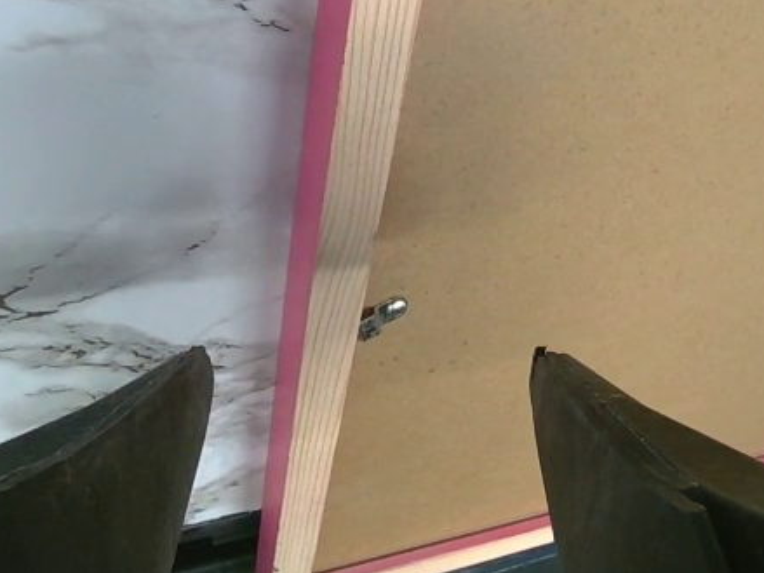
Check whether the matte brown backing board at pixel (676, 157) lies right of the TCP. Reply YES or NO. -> YES.
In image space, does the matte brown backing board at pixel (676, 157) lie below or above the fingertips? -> Above.
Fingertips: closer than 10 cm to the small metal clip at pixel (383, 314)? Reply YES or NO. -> YES.
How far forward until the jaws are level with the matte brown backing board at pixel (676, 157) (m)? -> 0.083 m.
